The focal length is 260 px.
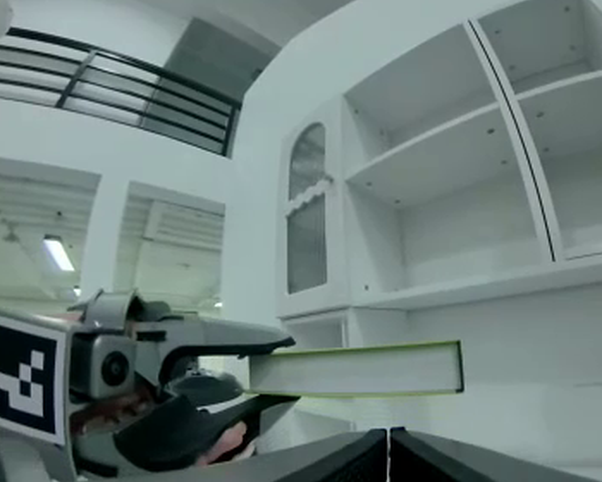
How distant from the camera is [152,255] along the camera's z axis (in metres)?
3.647

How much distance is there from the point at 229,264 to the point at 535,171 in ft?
6.427

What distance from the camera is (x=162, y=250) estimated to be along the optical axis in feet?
11.487

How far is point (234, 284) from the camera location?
73.35 inches

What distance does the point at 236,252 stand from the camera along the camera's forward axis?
1933 millimetres

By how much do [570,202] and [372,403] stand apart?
0.658 meters

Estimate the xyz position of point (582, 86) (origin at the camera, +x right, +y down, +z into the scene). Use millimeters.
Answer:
(434, -304, 253)

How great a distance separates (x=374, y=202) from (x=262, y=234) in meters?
1.011

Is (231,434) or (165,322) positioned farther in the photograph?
(165,322)

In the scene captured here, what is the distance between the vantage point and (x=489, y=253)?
514 mm

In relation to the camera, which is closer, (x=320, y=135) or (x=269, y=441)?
(x=320, y=135)

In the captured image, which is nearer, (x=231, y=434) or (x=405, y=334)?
(x=231, y=434)

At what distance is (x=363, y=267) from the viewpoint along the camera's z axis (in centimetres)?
60.7

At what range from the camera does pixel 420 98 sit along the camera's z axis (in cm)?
72.0

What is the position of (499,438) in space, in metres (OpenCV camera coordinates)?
(0.440, 0.463, 0.372)

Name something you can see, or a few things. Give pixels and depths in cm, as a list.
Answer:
- book [358, 369]: 13.6 cm

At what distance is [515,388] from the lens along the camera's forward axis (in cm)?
38.5

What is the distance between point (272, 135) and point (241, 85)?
3784 mm
